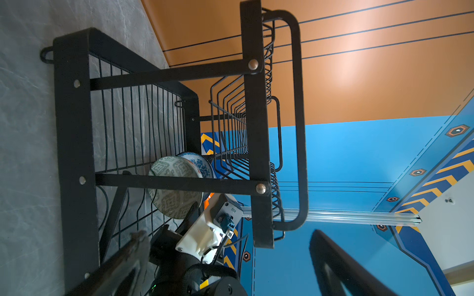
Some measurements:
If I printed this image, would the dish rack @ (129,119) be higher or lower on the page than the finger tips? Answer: Higher.
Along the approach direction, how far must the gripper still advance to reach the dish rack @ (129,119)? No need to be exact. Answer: 9 in.
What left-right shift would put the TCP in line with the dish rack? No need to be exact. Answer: 7 in left.
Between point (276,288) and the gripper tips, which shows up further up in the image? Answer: The gripper tips.
